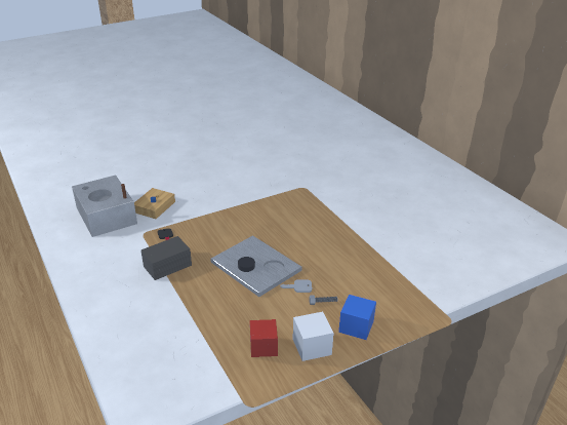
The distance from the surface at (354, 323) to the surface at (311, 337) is 7.6 cm.
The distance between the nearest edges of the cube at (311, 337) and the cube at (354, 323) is 2.4 cm.
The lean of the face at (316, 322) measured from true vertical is 90 deg.
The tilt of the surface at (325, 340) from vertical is 1 deg.
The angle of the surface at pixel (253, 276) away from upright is 89 deg.
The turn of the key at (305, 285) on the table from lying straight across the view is 1 deg.
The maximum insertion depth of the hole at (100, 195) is 1.3 cm.
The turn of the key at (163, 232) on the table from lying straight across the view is 70 deg.
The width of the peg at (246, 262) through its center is 2.7 cm.
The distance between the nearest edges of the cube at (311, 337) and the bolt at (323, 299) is 5.5 cm.
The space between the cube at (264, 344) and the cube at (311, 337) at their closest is 2.3 cm.
